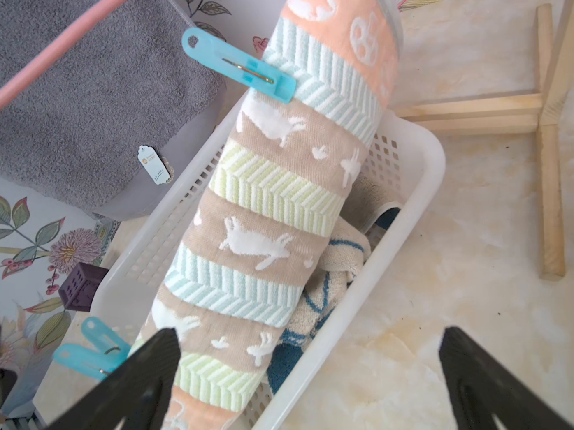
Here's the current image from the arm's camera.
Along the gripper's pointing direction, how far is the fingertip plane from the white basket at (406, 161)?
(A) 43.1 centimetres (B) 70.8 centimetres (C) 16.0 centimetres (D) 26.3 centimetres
C
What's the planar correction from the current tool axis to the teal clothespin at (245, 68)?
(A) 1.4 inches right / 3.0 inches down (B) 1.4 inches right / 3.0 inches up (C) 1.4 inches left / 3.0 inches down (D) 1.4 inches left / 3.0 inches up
D
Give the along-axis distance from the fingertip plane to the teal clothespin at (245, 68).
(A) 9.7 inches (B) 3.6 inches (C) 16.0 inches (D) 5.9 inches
B
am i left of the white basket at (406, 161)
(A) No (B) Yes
B
